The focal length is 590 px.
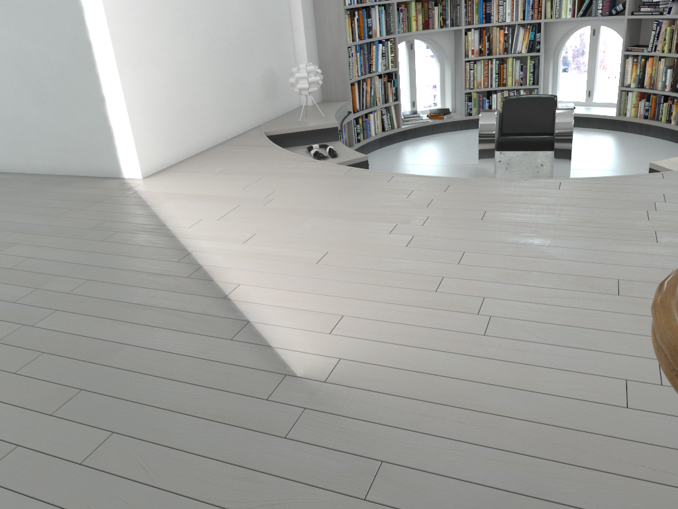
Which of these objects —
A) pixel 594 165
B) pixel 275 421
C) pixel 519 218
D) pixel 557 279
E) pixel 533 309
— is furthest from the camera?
pixel 594 165

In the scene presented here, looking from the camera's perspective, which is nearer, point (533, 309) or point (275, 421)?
point (275, 421)

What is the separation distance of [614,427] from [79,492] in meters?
1.41

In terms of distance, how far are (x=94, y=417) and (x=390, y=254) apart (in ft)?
4.62

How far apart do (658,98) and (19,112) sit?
20.6 feet

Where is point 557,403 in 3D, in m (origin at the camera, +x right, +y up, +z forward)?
(0.62, -0.47, 1.66)

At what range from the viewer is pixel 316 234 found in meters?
2.98

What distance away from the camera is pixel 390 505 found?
1389mm

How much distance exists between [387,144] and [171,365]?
5588 mm

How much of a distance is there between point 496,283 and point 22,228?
109 inches

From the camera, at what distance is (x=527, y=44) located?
7.45 metres

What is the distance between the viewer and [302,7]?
601 centimetres

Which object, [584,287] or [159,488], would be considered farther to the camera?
[584,287]

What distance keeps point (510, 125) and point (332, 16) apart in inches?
86.1

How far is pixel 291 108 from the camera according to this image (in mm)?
6231

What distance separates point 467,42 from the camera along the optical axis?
7269 mm

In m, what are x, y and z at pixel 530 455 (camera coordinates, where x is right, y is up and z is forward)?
(0.49, -0.56, 1.49)

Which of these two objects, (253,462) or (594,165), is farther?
(594,165)

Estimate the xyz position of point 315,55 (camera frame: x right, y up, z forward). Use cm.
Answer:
(-25, 197, 637)

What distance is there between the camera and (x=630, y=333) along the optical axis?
6.38 ft

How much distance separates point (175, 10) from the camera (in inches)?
175

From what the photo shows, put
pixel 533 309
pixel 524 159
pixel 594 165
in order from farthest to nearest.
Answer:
pixel 594 165
pixel 524 159
pixel 533 309

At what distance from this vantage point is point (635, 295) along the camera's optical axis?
7.09 ft
